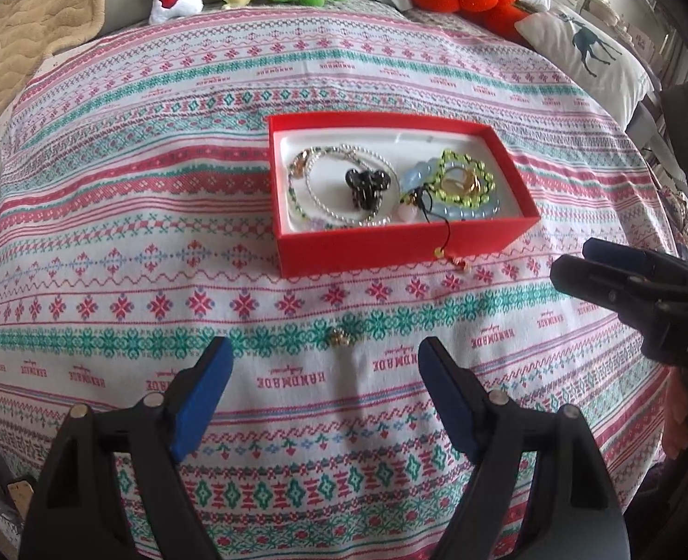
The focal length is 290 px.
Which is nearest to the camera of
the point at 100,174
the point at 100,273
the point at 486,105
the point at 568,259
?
the point at 568,259

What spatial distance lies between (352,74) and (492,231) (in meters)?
0.232

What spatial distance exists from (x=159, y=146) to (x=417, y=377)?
26.6cm

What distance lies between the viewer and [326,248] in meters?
0.151

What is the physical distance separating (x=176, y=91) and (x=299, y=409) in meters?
0.330

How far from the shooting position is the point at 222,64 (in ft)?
0.796

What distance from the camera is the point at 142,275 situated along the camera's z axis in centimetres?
14.9

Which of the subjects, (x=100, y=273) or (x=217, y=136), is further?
(x=217, y=136)

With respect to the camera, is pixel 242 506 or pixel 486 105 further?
pixel 486 105

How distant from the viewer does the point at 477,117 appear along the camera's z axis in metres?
0.283

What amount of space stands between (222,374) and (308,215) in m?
0.096

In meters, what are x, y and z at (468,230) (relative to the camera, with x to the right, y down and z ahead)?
(0.077, -0.029, 0.161)

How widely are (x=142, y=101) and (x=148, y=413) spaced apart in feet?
1.066

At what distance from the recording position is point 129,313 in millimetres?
141

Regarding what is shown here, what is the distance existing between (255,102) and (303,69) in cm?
8.7

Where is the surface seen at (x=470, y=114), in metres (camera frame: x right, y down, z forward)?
(0.159, -0.200, 0.283)

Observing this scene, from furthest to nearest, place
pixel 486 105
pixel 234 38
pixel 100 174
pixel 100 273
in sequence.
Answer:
pixel 486 105 → pixel 234 38 → pixel 100 174 → pixel 100 273

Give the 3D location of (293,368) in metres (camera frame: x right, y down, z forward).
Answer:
(-0.029, 0.052, 0.161)

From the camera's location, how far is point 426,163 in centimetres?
17.8

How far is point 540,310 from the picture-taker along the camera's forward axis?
0.199m

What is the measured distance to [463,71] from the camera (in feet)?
0.979

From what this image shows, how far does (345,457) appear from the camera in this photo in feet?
0.473

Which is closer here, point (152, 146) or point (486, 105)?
point (152, 146)
